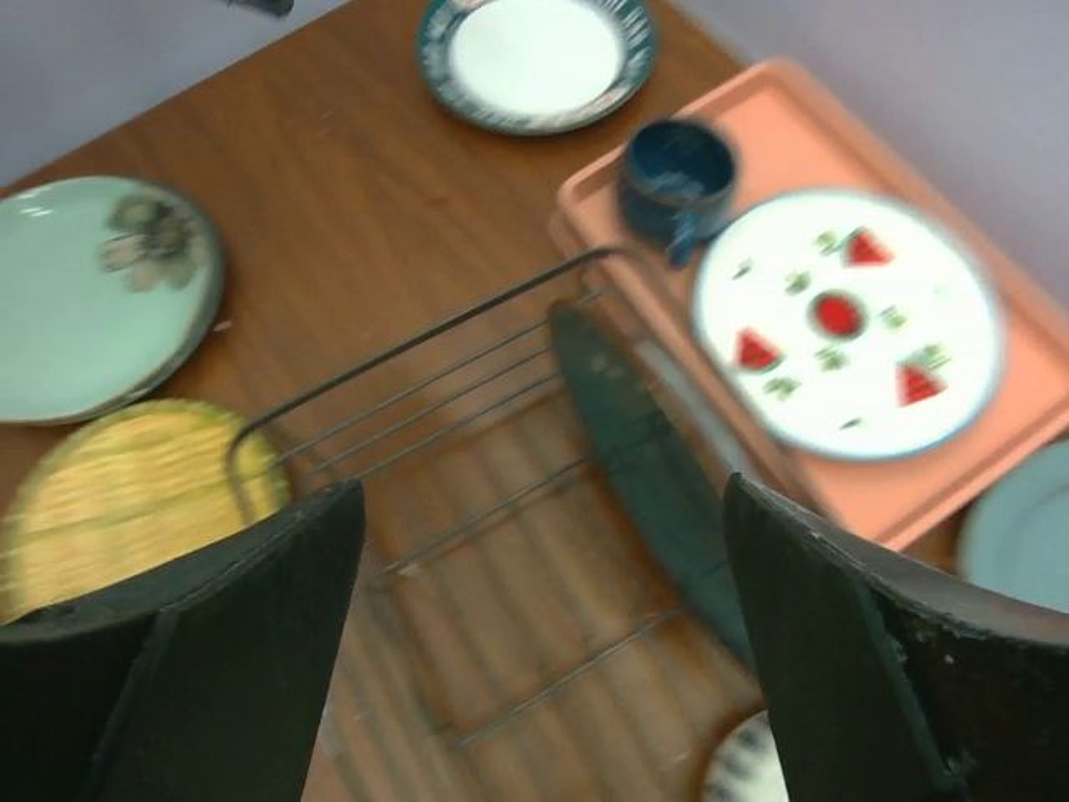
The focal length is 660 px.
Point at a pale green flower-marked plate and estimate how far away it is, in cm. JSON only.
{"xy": [109, 259], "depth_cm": 48.2}
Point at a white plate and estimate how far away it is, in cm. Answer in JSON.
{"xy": [847, 318], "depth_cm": 45.0}
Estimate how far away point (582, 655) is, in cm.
40.2
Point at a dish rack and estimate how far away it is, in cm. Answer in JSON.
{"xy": [525, 660], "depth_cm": 40.1}
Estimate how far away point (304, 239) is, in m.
0.504
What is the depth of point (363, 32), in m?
0.575
